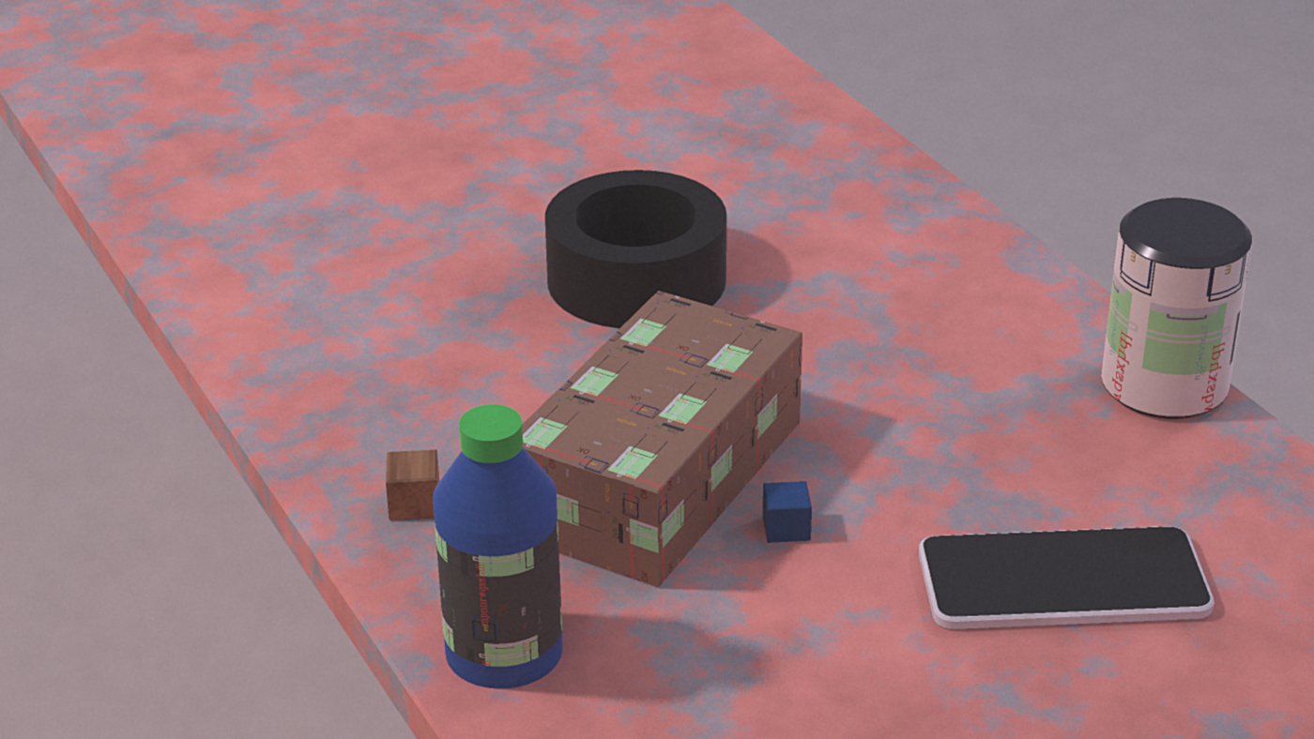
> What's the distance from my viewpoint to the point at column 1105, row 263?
2.84 m.
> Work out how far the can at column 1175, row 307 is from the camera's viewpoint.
1.31 m.
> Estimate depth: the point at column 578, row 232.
1.45 m.
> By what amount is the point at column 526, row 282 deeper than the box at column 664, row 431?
0.24 m.
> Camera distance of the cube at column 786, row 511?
1.26 m.
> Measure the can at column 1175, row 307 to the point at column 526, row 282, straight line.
0.41 m.
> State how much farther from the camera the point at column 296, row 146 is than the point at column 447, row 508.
0.51 m.
